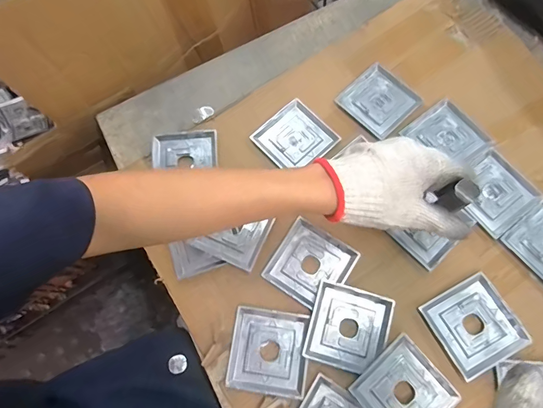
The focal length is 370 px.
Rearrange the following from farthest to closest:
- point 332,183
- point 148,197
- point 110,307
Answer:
point 110,307 > point 332,183 > point 148,197

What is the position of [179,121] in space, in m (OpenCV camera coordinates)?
(-0.134, -0.120, 0.539)

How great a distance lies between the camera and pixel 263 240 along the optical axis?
1.540ft

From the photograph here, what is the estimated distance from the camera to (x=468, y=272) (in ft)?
1.47

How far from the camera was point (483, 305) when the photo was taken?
0.43 m

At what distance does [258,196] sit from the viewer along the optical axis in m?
0.34

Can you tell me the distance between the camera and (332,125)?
51.8cm

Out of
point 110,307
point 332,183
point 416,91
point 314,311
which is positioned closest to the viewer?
point 332,183

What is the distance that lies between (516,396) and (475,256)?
0.25 metres

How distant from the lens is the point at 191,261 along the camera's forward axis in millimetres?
465

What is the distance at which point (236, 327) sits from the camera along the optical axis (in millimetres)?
444

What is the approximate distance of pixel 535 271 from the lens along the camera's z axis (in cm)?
44.5

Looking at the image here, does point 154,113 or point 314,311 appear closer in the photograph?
point 314,311

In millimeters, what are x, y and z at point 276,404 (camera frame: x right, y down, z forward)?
(6, 226, 418)

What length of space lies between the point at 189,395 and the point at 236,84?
431 millimetres

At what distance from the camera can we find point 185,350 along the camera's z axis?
0.49 meters

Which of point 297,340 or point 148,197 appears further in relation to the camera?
point 297,340

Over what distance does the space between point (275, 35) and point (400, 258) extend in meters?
0.38

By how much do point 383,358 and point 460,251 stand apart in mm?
162

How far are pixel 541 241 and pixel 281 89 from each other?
389 millimetres

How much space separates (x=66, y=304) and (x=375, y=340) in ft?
3.19

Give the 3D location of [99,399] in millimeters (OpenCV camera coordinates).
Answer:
(-193, 219, 415)

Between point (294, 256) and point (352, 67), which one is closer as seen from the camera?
point (294, 256)
